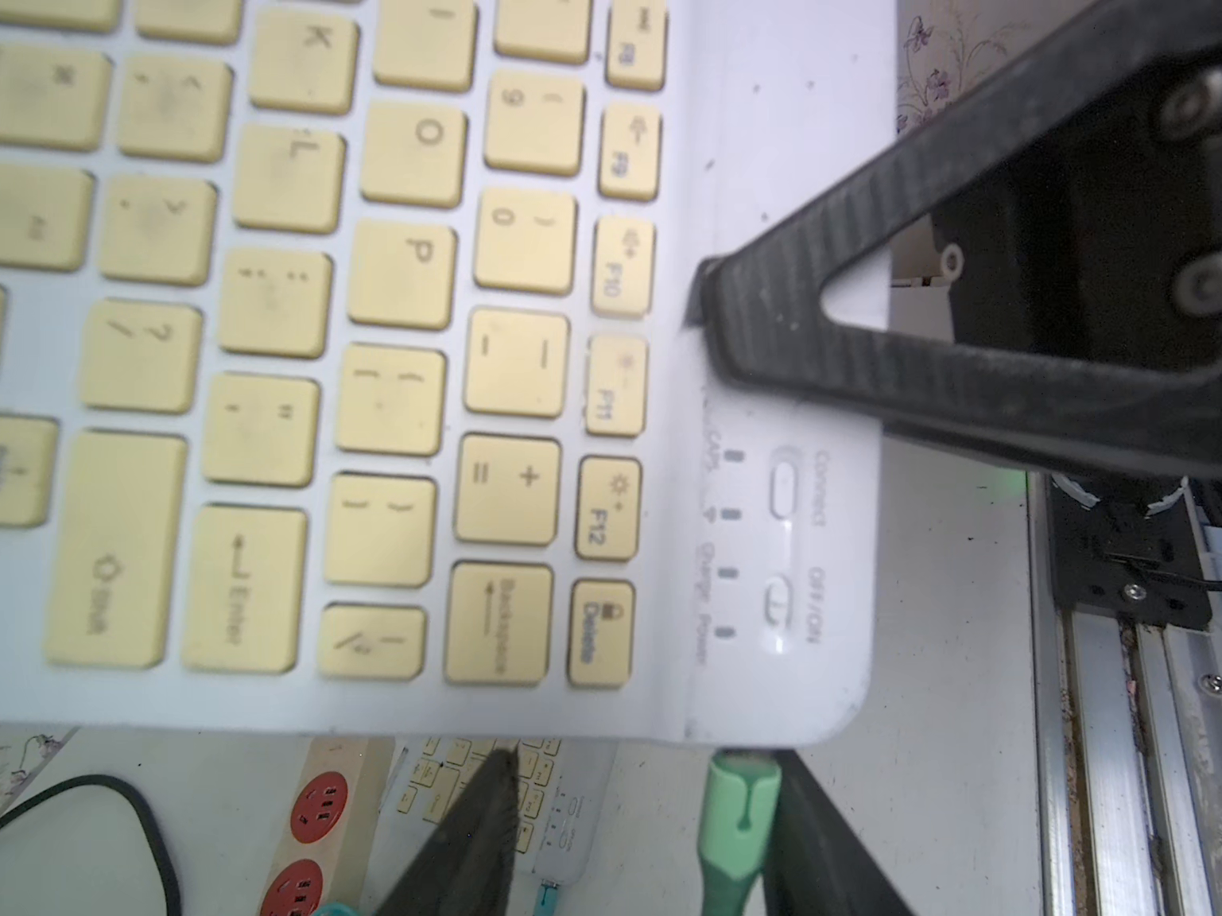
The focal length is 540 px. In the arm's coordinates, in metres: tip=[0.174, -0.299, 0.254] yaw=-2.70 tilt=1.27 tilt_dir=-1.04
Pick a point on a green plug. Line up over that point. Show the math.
Green plug: pixel (742, 799)
Spot straight below the gripper: (643, 772)
Gap right in the image ≈ 0.019 m
Gap up in the image ≈ -0.009 m
Image right, in the arm's axes = (cos(yaw), sin(yaw)) = (cos(-2.70), sin(-2.70)) = (-0.904, -0.427)
Image up, in the arm's axes = (-sin(yaw), cos(yaw)) = (0.427, -0.904)
Move = gap right × image right + gap up × image up = 0.019 × (-0.904, -0.427) + (-0.009) × (0.427, -0.904) = (-0.021, 0.000) m
Goal = tip + move = (0.174, -0.299) + (-0.021, 0.000) = (0.153, -0.299) m
Length of the move = √((-0.021)² + 0.000²) = 0.021 m
Lined up already (within 0.02 m)? 0.021 ≥ 0.02, so no
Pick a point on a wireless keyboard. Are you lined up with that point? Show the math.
Wireless keyboard: pixel (284, 348)
Spot straight below the gripper: (643, 772)
Gap right in the image ≈ -0.030 m
Gap up in the image ≈ 0.031 m
Image right, in the arm's axes = (cos(yaw), sin(yaw)) = (cos(-2.70), sin(-2.70)) = (-0.904, -0.427)
Image up, in the arm's axes = (-sin(yaw), cos(yaw)) = (0.427, -0.904)
Move = gap right × image right + gap up × image up = -0.030 × (-0.904, -0.427) + 0.031 × (0.427, -0.904) = (0.040, -0.015) m
Goal = tip + move = (0.174, -0.299) + (0.040, -0.015) = (0.214, -0.314) m
Length of the move = √(0.040² + (-0.015)²) = 0.043 m
Lined up (within 0.02 m)? 0.043 ≥ 0.02, so no
